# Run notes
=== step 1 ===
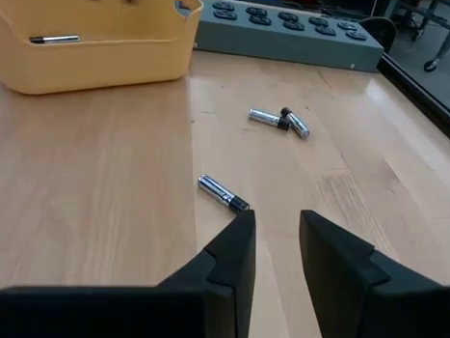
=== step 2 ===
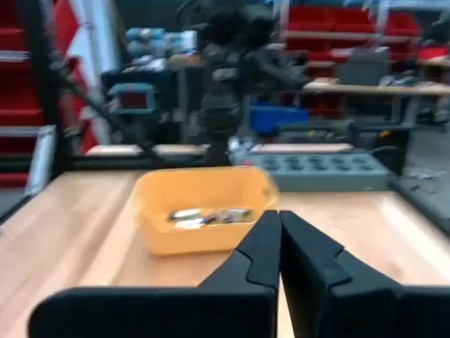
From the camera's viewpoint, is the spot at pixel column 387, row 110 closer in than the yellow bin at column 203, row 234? No.
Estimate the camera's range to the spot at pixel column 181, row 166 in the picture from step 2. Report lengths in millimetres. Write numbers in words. Seven hundred thirty-eight millimetres.
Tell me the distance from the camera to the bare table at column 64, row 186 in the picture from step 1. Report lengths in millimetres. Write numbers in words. Two hundred twenty-one millimetres.
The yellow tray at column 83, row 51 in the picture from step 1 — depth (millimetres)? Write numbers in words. Two hundred eighty-two millimetres.
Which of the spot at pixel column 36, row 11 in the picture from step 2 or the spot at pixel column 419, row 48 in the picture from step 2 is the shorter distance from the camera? The spot at pixel column 36, row 11 in the picture from step 2.
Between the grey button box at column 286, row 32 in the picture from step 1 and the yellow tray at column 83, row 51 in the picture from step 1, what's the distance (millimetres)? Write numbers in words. Two hundred sixty-five millimetres.
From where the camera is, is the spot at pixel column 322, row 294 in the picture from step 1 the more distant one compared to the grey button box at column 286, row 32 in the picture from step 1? No.
